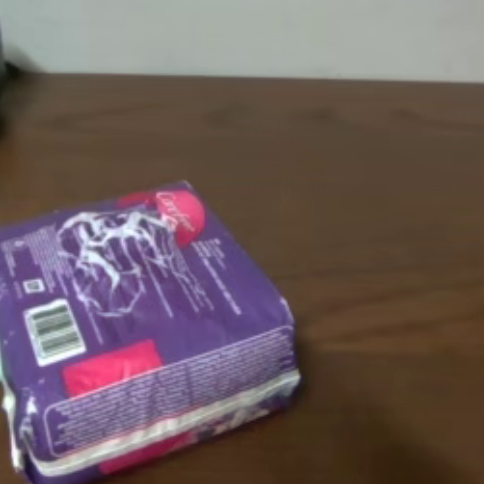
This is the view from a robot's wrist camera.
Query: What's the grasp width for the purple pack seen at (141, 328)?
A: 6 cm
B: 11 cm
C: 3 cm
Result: B: 11 cm
